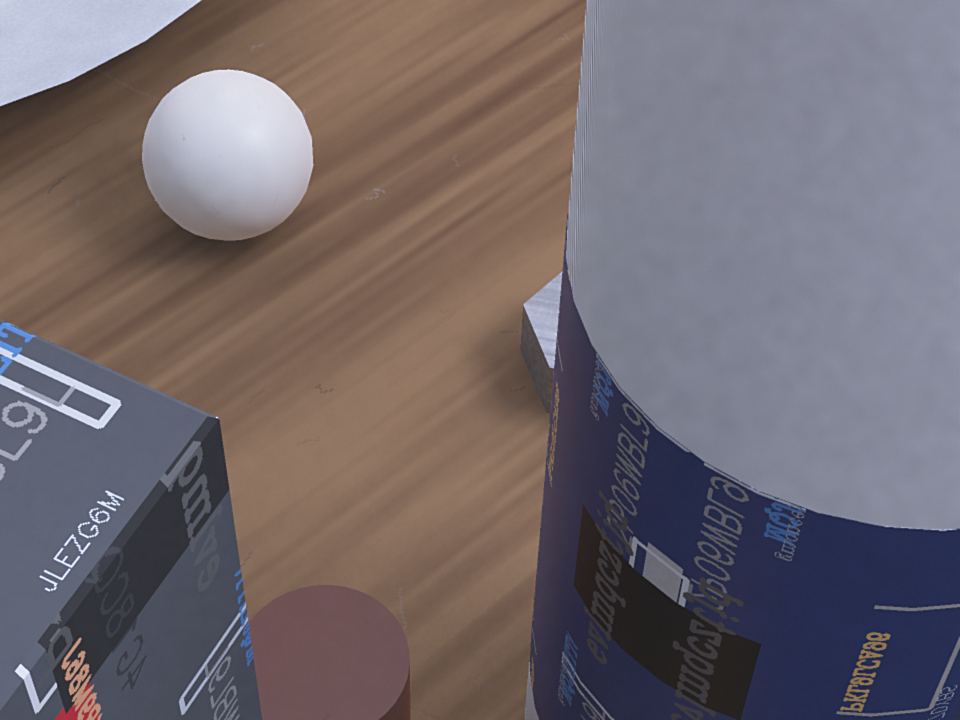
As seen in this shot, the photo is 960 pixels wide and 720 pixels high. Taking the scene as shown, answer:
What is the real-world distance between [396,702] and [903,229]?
0.554ft

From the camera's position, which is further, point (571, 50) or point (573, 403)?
point (571, 50)

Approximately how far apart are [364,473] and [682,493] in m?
0.184

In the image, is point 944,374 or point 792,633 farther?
point 792,633

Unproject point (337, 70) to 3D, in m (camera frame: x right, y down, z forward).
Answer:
(-0.037, -0.075, 0.506)

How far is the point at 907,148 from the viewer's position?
0.624 ft

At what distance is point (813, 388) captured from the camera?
22.3cm

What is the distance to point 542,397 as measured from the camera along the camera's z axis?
44.0 cm

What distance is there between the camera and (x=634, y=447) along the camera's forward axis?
0.256 metres

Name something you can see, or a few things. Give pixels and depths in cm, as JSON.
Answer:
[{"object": "ball", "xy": [227, 155], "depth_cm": 43.9}]

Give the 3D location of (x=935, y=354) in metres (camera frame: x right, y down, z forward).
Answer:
(0.049, -0.001, 0.212)

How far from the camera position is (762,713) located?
0.282 m

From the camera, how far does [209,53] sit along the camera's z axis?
508 millimetres

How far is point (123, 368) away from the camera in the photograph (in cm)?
44.5

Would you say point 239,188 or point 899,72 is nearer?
point 899,72

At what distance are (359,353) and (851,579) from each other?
215mm

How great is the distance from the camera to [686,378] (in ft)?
0.776

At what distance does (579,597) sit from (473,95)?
228mm
